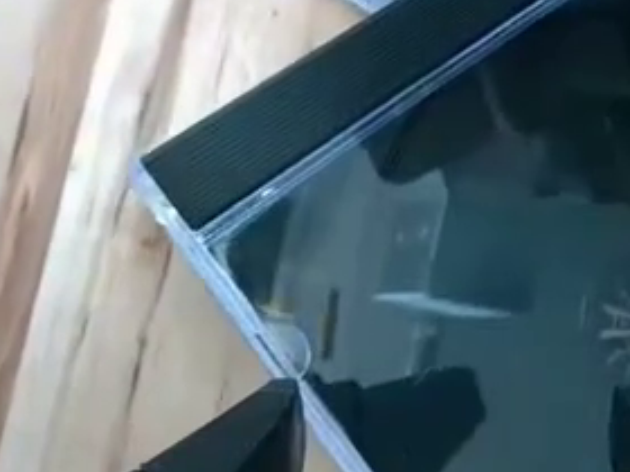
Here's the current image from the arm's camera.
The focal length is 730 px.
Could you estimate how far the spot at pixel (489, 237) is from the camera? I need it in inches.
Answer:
5.2
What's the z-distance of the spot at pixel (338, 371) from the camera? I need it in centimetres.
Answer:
12.2
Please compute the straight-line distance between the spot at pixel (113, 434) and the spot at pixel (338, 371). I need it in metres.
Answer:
0.037
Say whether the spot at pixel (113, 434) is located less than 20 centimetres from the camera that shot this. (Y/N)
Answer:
Y
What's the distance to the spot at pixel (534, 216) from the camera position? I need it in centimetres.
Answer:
13.4
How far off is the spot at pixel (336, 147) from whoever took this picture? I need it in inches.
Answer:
4.9
